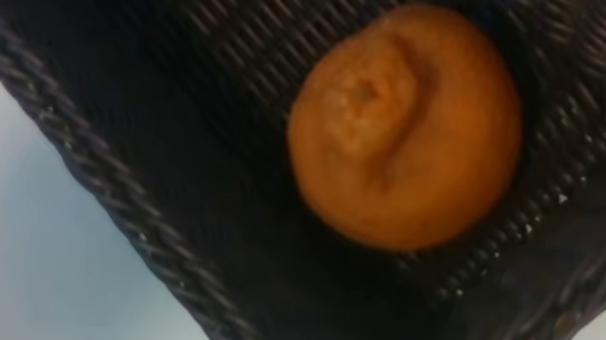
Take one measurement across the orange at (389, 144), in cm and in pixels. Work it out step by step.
True size ≈ 9.5 cm
Edge pixels: (305, 201), (506, 67)
Apparent size = √((506 − 305)² + (201 − 67)²) = 242 px
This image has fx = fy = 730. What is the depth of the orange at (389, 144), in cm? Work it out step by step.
Depth = focal length × true size ÷ apparent size = 730 × 9.5 ÷ 242 = 28.7 cm
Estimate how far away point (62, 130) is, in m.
0.269
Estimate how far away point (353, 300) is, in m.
0.317
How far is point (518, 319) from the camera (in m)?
0.213
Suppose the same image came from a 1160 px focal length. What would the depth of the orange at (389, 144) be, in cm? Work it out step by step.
Depth = focal length × true size ÷ apparent size = 1160 × 9.5 ÷ 242 = 45.5 cm
